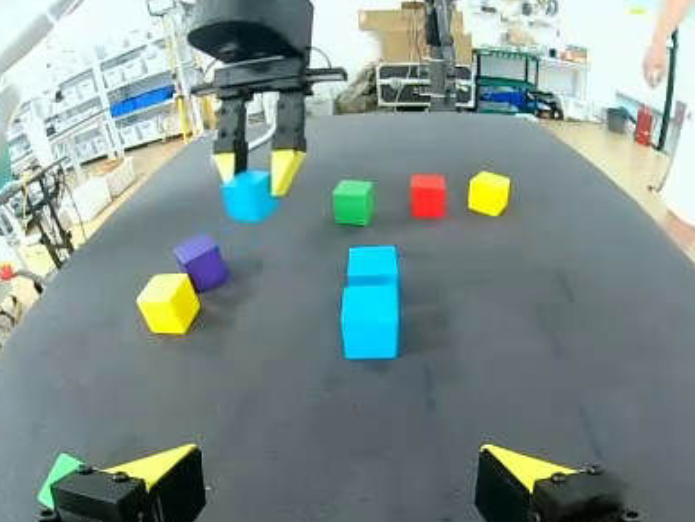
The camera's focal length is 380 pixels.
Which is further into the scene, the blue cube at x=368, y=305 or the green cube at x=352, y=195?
The green cube.

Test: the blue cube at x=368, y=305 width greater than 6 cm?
No.

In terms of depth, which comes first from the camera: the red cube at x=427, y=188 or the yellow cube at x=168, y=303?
The closer one is the yellow cube.

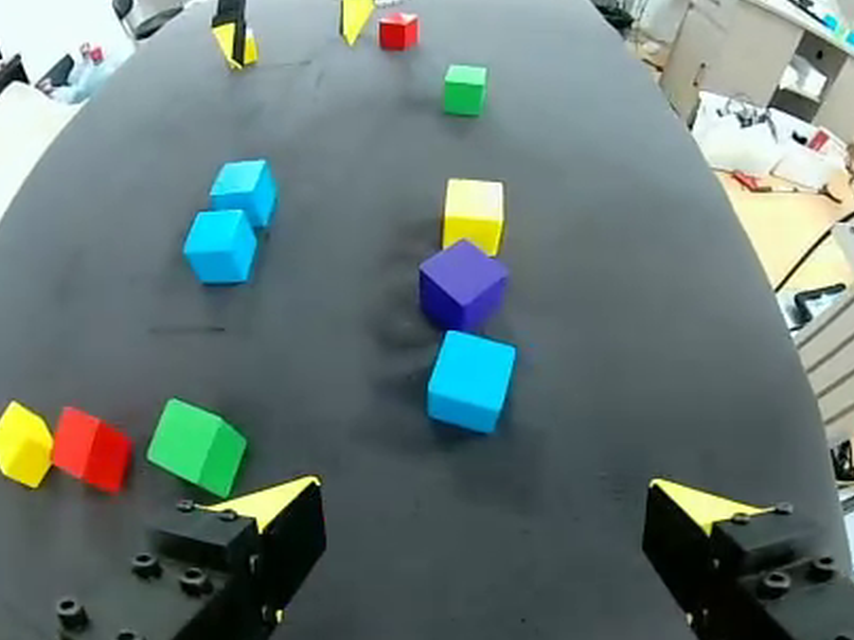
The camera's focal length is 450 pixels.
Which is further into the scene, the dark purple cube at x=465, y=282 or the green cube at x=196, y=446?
The dark purple cube.

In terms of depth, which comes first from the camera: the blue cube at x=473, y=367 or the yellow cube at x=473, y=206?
The closer one is the blue cube.

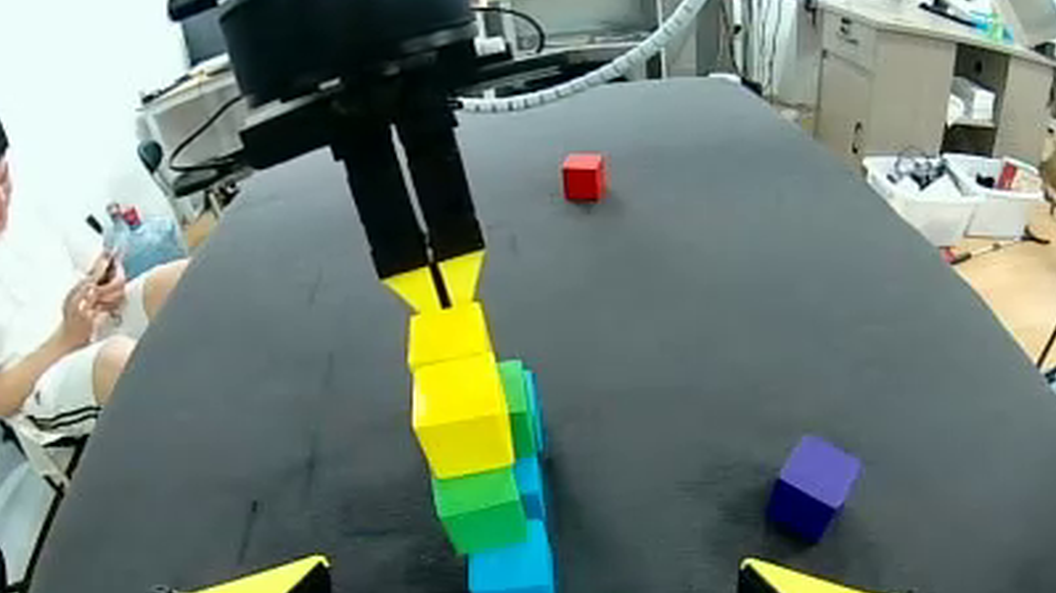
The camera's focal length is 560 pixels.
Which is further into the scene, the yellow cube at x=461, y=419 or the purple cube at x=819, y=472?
The purple cube.

